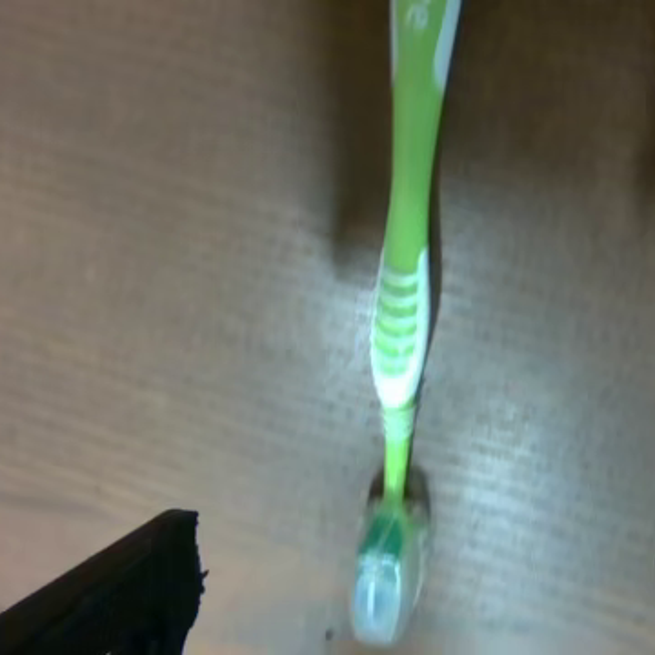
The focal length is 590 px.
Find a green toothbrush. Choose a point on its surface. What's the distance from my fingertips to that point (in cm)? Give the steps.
Where the fingertips would meet: pixel (411, 537), depth ≈ 9.5 cm
Green toothbrush: pixel (395, 584), depth ≈ 16.1 cm
Ahead = object depth − fingertip depth = 16.1 − 9.5 = 6.6 cm
Right of the fingertips ≈ -0.5 cm
Down from the fingertips ≈ 3.6 cm
Straight-line distance = √(ahead² + right² + down²) = √(6.6² + (-0.5)² + 3.6²) = 7.5 cm
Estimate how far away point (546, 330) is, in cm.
14.1
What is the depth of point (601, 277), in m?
0.13
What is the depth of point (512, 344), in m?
0.14
